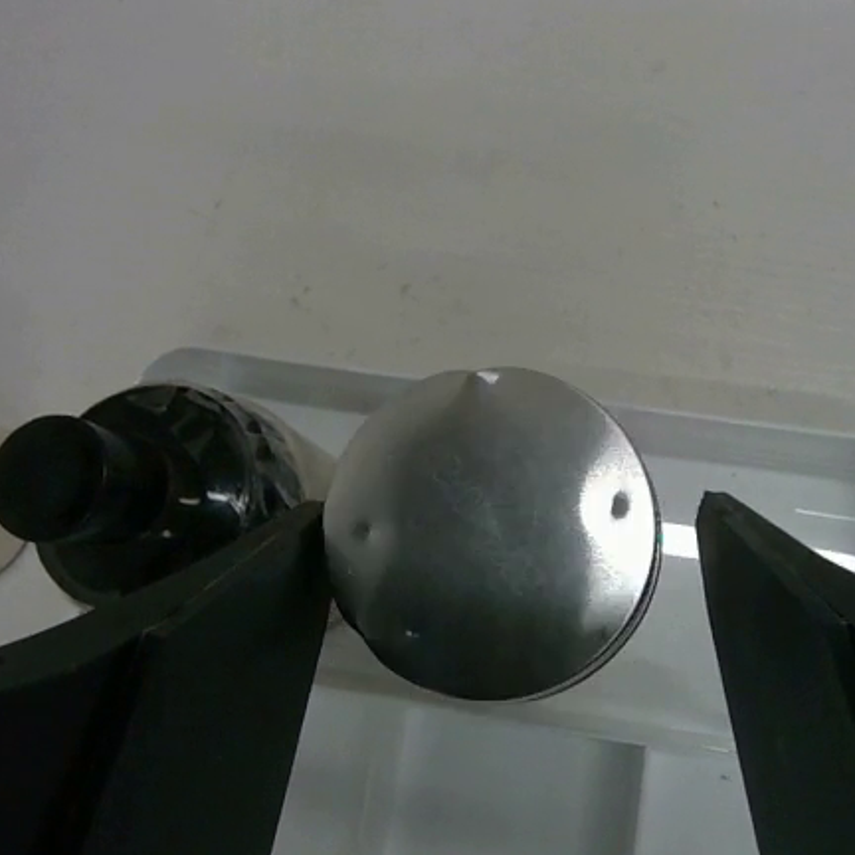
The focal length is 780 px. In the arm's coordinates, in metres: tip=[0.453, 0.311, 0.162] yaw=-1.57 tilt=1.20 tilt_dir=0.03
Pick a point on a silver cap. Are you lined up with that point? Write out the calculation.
Silver cap: at (491, 521)
Where the gripper would land if lowered vertically: (515, 515)
Offset right in the image ≈ -0.002 m
Offset up in the image ≈ -0.004 m
Image right, in the arm's axes = (cos(yaw), sin(yaw)) = (cos(-1.57), sin(-1.57)) = (0.001, -1.000)
Image up, in the arm's axes = (-sin(yaw), cos(yaw)) = (1.000, 0.001)
Move = offset right · image right + offset up · image up = -0.002 · (0.001, -1.000) + (-0.004) · (1.000, 0.001) = (-0.004, 0.002) m
Target = tip + move = (0.453, 0.311) + (-0.004, 0.002) = (0.449, 0.313) m
Length of the move = √((-0.004)² + 0.002²) = 0.004 m
Lined up (within 0.02 m)? 0.004 < 0.02, so yes
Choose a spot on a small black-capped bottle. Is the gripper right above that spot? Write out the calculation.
Small black-capped bottle: at (135, 487)
Where the gripper would land if lowered vertically: (515, 515)
Offset right in the image ≈ -0.078 m
Offset up in the image ≈ 0.008 m
Image right, in the arm's axes = (cos(yaw), sin(yaw)) = (cos(-1.57), sin(-1.57)) = (0.001, -1.000)
Image up, in the arm's axes = (-sin(yaw), cos(yaw)) = (1.000, 0.001)
Move = offset right · image right + offset up · image up = -0.078 · (0.001, -1.000) + 0.008 · (1.000, 0.001) = (0.008, 0.078) m
Target = tip + move = (0.453, 0.311) + (0.008, 0.078) = (0.461, 0.389) m
Length of the move = √(0.008² + 0.078²) = 0.078 m
Lined up (within 0.02 m)? 0.078 ≥ 0.02, so no
